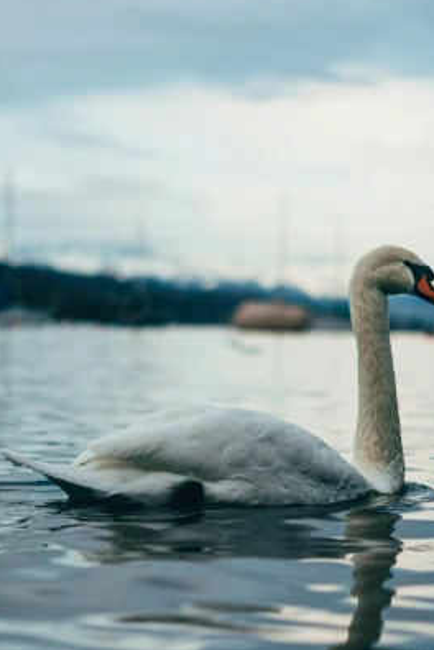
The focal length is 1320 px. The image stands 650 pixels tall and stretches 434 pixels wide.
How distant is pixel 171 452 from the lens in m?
6.97

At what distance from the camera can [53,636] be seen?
4495mm

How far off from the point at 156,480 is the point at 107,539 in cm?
51

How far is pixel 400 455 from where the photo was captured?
8.42 m

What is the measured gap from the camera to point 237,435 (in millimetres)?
7139

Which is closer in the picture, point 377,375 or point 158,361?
point 377,375

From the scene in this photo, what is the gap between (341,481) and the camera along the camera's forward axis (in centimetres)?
766

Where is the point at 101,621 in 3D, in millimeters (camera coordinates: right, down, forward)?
(-412, 1057, 4730)

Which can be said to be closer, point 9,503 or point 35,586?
point 35,586

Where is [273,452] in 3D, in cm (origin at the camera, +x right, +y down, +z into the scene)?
(31, 70, 722)

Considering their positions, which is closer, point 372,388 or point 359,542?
point 359,542

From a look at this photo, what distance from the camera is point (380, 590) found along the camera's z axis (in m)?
5.44

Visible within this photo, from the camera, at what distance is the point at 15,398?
19.2m

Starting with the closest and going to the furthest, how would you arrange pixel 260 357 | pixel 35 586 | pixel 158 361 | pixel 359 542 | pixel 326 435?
1. pixel 35 586
2. pixel 359 542
3. pixel 326 435
4. pixel 158 361
5. pixel 260 357

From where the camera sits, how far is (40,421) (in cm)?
1499

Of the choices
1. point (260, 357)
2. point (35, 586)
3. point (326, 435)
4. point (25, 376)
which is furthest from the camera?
point (260, 357)

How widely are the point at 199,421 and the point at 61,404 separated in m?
11.3

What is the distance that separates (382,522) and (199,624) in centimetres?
285

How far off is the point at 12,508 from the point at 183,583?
2400mm

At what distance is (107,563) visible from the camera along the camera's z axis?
587cm

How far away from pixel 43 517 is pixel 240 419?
1.21m

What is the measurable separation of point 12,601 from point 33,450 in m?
6.44

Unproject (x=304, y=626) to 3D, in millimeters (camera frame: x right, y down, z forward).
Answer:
(313, 1073, 4702)
